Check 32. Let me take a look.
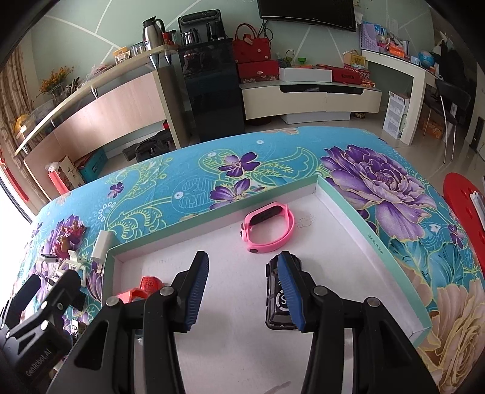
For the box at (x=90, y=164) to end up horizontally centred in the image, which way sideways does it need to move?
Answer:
Right.
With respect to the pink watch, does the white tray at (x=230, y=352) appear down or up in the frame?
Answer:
Down.
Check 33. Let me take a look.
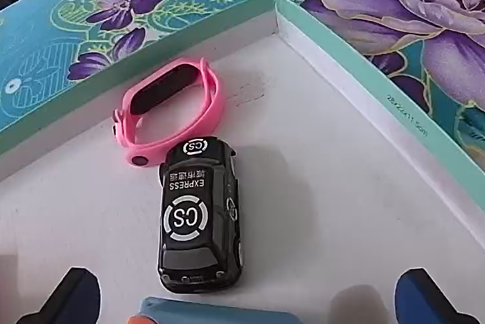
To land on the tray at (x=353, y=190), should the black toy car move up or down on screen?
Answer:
Up.
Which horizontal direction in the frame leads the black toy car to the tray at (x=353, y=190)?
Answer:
Right.
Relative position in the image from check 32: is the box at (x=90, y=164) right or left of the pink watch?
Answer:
Left.
